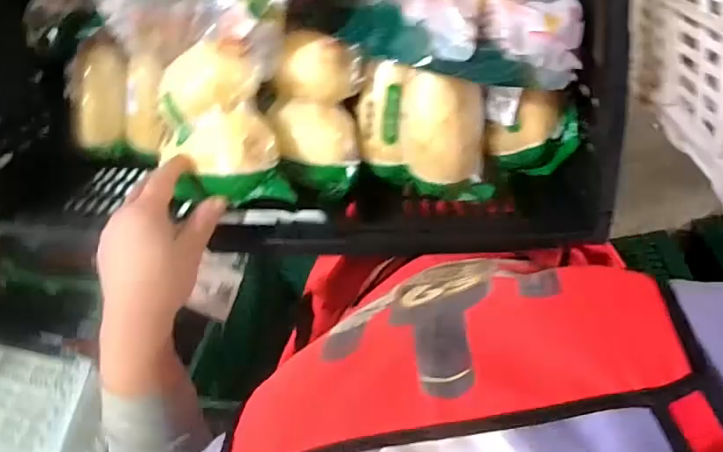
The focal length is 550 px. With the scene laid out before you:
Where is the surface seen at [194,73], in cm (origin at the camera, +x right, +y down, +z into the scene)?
(-13.6, -12.1, 41.5)

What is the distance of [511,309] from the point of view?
0.850 ft

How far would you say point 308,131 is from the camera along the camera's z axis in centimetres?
44.9

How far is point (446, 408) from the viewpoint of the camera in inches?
8.78

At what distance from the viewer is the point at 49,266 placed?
1.45 metres

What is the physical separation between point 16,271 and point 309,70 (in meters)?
1.47

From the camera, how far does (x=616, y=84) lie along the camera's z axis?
356 mm

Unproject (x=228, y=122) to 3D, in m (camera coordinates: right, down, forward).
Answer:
(-0.107, -0.081, 0.419)

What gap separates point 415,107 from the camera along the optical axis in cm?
44.5

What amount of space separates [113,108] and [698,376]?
22.07 inches

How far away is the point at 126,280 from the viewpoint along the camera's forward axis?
0.36 meters

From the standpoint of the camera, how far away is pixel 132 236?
0.38 m

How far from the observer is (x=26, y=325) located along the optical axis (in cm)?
132.0

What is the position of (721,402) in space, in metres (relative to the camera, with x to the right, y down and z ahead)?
(0.145, 0.080, 0.180)
